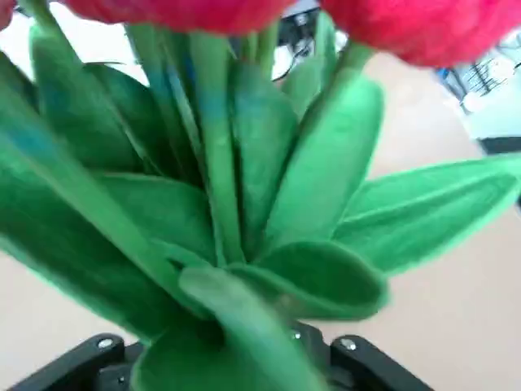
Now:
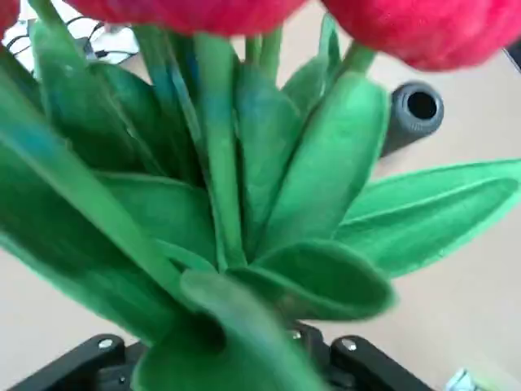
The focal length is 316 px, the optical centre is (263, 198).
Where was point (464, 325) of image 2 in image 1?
out of view
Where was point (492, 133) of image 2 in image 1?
[476, 280]
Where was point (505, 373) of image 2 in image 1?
out of view
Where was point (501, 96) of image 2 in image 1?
[491, 237]
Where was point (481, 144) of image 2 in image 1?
[461, 292]
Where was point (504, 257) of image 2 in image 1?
out of view
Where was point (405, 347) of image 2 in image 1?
out of view
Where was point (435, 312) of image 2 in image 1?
out of view
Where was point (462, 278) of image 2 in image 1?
out of view
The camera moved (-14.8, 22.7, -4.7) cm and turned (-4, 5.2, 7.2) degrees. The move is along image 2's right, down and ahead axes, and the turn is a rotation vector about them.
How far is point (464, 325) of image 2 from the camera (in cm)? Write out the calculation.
Match in image 1: out of view, so can't triangulate
Depth by eye ≈ 66.8 cm
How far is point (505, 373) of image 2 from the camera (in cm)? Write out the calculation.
Match in image 1: out of view, so can't triangulate
Depth by eye ≈ 66.8 cm
